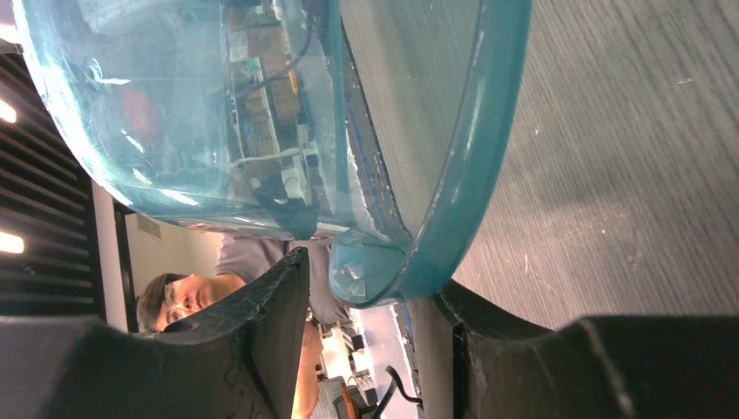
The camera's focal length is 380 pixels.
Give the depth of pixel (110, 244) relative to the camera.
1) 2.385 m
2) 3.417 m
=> 2) 3.417 m
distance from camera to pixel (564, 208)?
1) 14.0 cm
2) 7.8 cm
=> 1) 14.0 cm
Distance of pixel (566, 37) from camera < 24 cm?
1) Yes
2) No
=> 1) Yes
